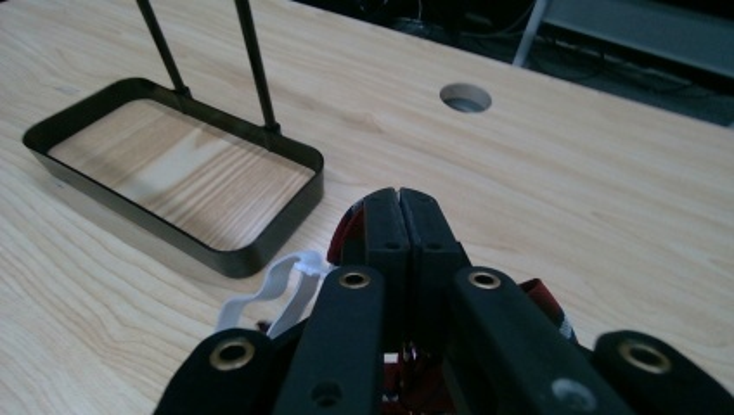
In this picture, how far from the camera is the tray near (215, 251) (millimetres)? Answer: 203 millimetres
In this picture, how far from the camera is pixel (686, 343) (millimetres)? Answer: 212 millimetres
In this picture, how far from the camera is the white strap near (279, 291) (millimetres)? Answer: 221 millimetres
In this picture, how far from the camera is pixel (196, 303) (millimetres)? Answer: 215 millimetres
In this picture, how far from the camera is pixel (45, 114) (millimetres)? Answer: 320 millimetres
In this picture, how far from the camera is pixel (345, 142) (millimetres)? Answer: 309 millimetres
